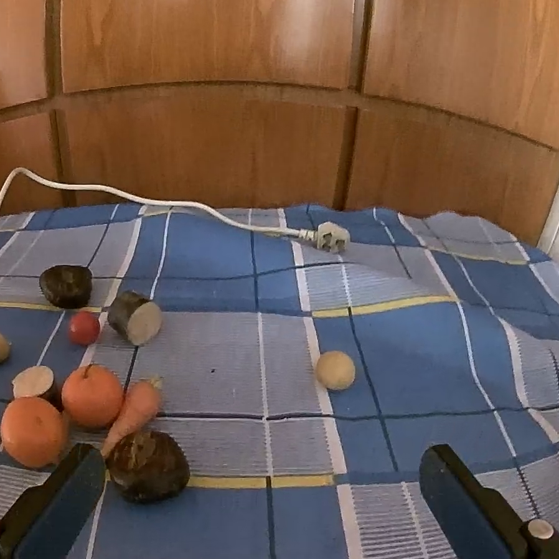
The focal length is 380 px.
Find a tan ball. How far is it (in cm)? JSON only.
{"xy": [337, 371], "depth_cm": 25.4}
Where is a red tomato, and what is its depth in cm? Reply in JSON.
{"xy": [84, 326], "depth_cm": 27.0}
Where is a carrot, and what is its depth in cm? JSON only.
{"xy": [143, 399], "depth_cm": 22.3}
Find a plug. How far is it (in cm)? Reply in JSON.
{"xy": [330, 236], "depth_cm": 39.5}
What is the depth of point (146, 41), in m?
0.347
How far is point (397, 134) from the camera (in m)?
0.443
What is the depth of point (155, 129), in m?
0.426
